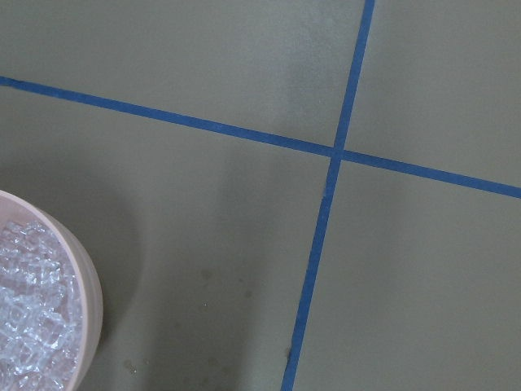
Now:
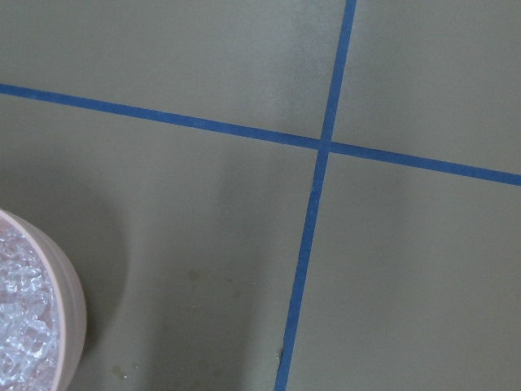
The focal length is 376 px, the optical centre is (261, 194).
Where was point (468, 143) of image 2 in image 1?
[475, 156]
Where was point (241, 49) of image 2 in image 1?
[259, 57]
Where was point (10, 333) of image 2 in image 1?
[28, 324]
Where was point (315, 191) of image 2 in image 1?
[326, 197]
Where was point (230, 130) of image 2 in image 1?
[246, 135]
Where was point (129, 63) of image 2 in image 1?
[150, 67]
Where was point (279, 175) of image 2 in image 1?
[292, 180]
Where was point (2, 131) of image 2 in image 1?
[24, 127]
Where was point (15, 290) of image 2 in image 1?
[34, 282]
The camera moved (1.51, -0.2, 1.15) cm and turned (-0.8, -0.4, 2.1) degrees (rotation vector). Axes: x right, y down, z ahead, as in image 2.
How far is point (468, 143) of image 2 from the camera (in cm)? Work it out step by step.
In image 1: (475, 156)
Lens distortion: small
Corrected for the turn = (475, 156) rotated by (0.8, 0.4, -2.1) degrees = (477, 143)
Disparity in x = 477 - 468 = 9 px, too small to triangulate
Depth ≈ 34.9 cm
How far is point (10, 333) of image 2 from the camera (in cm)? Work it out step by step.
In image 1: (28, 324)
Lens distortion: small
Corrected for the turn = (28, 324) rotated by (0.8, 0.4, -2.1) degrees = (38, 326)
Disparity in x = 38 - 10 = 28 px
Pixels from centre = 38 - 261 = -223 px
Depth = (focal length · move right - pixels from centre · move ahead) / disparity = (376 · 1.51 - (-223) · 1.15) / 28 = (567.76 - (-256.45)) / 28 = 824.21 / 28 = 29.4 cm
